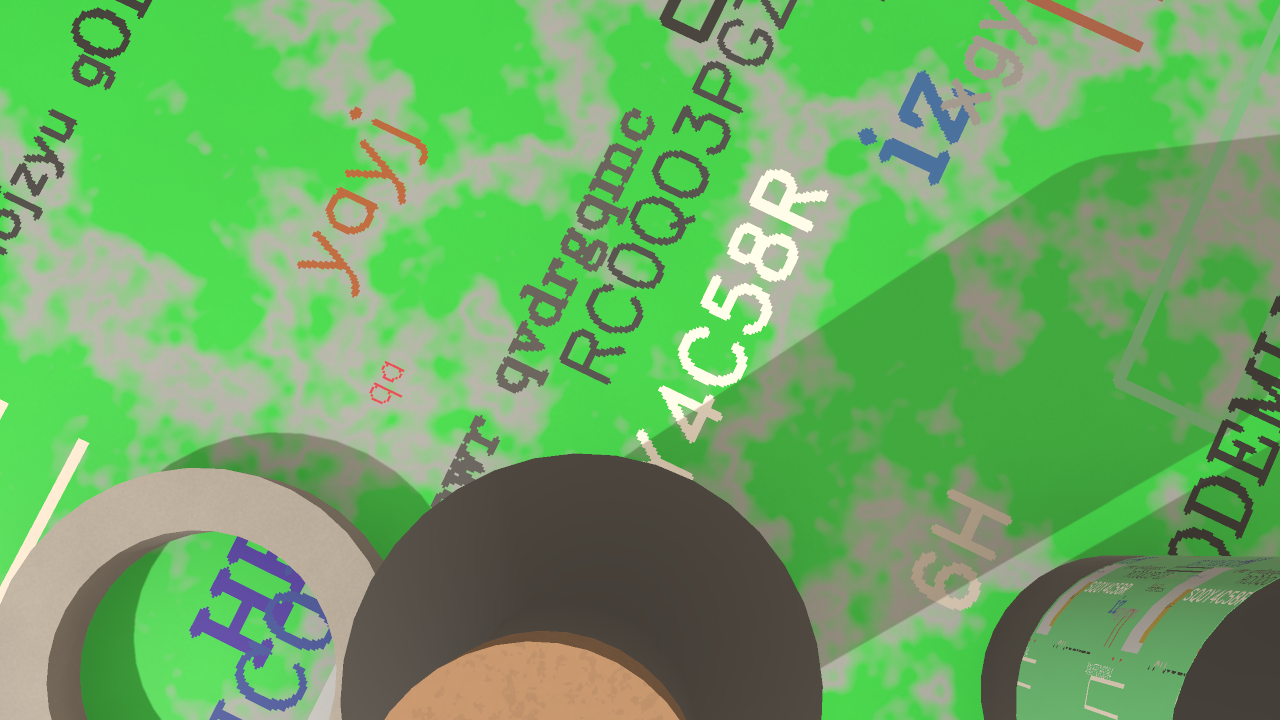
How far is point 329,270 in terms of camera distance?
0.44m

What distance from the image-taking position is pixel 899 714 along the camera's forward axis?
1.381ft

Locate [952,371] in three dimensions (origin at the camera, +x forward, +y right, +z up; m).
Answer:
(0.433, 0.089, -0.003)

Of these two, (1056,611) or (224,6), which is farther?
(224,6)

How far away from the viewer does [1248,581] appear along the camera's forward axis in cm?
28.7

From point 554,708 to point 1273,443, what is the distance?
0.36m

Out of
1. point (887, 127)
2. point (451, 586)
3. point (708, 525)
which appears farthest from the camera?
point (887, 127)

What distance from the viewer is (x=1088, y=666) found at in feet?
1.08

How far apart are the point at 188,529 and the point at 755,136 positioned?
0.19 metres

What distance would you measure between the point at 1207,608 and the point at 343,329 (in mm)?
248

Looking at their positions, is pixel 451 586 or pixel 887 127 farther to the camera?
pixel 887 127

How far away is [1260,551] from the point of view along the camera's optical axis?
1.400 ft

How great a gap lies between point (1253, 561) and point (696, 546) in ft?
0.48

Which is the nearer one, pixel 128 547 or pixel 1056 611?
pixel 1056 611

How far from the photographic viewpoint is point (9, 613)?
1.313 feet

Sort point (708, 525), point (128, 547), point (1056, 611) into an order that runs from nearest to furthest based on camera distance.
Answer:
point (708, 525) → point (1056, 611) → point (128, 547)

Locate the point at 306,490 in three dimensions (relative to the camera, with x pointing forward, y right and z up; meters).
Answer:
(0.428, -0.094, -0.037)

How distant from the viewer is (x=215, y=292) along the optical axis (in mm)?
435

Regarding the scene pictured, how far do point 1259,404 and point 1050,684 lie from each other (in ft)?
0.42

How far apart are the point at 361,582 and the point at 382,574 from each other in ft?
0.55

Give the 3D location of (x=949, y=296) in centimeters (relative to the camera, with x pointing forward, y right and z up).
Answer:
(43.5, 8.9, 1.8)

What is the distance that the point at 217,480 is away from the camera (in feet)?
1.33

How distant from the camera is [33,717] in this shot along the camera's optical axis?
0.40 m
